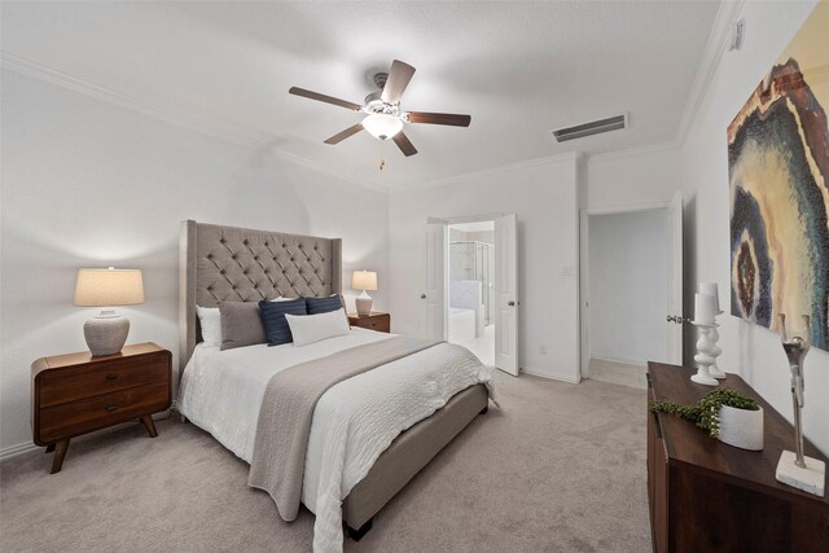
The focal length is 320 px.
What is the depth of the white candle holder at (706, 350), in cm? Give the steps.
Opposite edges: (706, 324), (705, 385)
True span ≈ 27.5 cm
Span in the image = √((706 − 705)² + (385 − 324)²) = 61 px
Distance = focal length × true span ÷ span in the image = 320 × 27.5 ÷ 61 = 144.3 cm
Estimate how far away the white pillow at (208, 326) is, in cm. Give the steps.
Opposite edges: (208, 307), (211, 347)
True span ≈ 33.6 cm
Span in the image = √((211 − 208)² + (347 − 307)²) = 40 px
Distance = focal length × true span ÷ span in the image = 320 × 33.6 ÷ 40 = 268.8 cm
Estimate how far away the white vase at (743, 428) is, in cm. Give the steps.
Opposite edges: (718, 428), (763, 428)
True span ≈ 12.4 cm
Span in the image = 763 − 718 = 45 px
Distance = focal length × true span ÷ span in the image = 320 × 12.4 ÷ 45 = 88.2 cm
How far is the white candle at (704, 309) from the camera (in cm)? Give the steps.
Opposite edges: (704, 293), (704, 325)
True span ≈ 14.3 cm
Span in the image = 325 − 293 = 32 px
Distance = focal length × true span ÷ span in the image = 320 × 14.3 ÷ 32 = 143.0 cm
